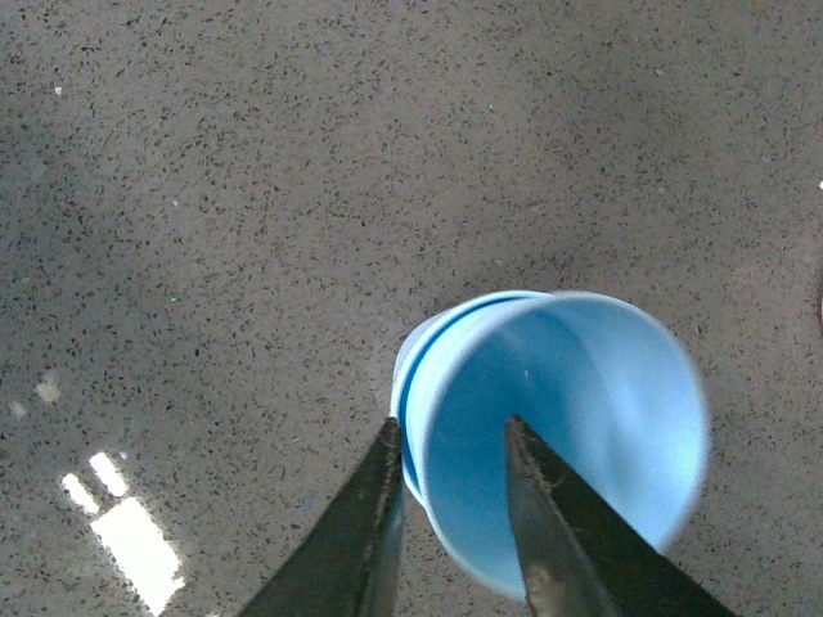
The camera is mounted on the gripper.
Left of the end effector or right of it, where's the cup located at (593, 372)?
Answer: right
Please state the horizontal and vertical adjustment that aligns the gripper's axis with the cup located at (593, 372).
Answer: right by 45 millimeters, then down by 20 millimeters
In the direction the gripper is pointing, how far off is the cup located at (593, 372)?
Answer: 46 millimeters
